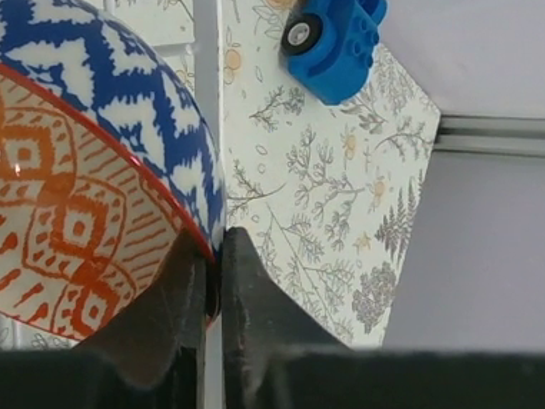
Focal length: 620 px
What's the distance from my viewpoint to the spot at pixel (374, 120), in meters? Tell me briefly. Answer: Somewhere near 0.475 meters.
Give me the range from the camera to the spot at pixel (311, 312). In meters, please. Tell me briefly. Answer: Its depth is about 0.437 meters.
What's the straight distance from the spot at pixel (374, 120) over to the spot at pixel (444, 86), in meters? Tell me briefly. Answer: I'd say 0.112 meters.
From where this photo was taken, how far away is the spot at pixel (107, 46), in meters? Tell me briefly. Answer: Its depth is about 0.111 meters.
Estimate the camera's range to the spot at pixel (386, 25). In meters, please. Tell me briefly. Answer: Its depth is about 0.473 meters.
Given the spot at pixel (444, 86) and the spot at pixel (3, 29), return the one farther from the camera. Tell me briefly. Answer: The farther one is the spot at pixel (444, 86).
please estimate depth for the spot at pixel (352, 208)
In meters, please. Tell me briefly. Answer: Somewhere near 0.466 meters.
Measure the straight-line distance from the spot at pixel (386, 25) to the spot at pixel (107, 46). In meters, please. Tell me briefly. Answer: They're about 0.396 meters apart.
